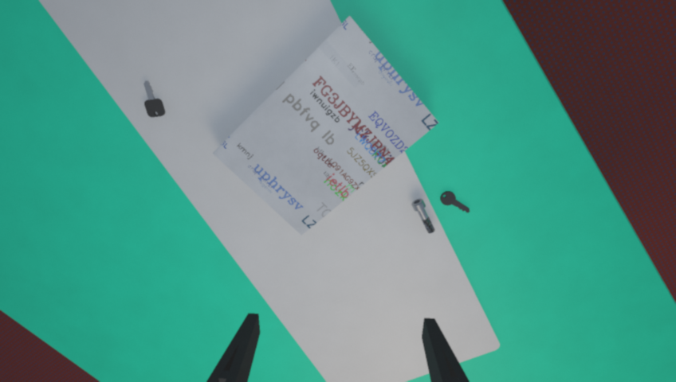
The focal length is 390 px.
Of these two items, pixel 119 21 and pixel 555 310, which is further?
pixel 555 310

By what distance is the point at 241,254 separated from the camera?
1.705 feet

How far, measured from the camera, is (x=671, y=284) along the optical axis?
4.208 feet

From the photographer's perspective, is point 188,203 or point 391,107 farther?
point 188,203

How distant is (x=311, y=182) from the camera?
1.469ft

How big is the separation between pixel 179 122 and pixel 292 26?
0.17 m

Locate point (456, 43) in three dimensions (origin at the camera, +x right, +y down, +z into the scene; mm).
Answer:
(124, -155, 409)

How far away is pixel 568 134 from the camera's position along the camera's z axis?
44.4 centimetres

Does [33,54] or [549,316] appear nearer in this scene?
[33,54]

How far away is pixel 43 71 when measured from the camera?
0.43 m

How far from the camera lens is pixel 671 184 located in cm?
114.3

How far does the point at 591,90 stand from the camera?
1.04 meters

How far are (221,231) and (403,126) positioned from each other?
0.27 metres

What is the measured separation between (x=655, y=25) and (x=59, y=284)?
138.0 centimetres

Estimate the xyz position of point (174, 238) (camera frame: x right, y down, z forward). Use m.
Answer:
(-0.217, 0.063, 0.515)

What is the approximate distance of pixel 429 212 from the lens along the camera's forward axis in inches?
19.16

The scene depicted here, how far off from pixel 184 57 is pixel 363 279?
1.151 feet
